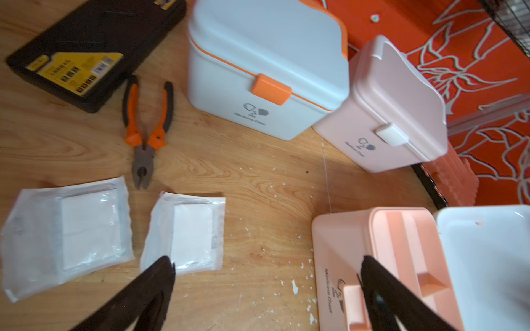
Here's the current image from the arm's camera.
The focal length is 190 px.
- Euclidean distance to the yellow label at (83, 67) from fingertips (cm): 32.4
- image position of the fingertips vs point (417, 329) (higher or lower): higher
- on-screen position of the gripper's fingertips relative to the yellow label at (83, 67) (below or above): below
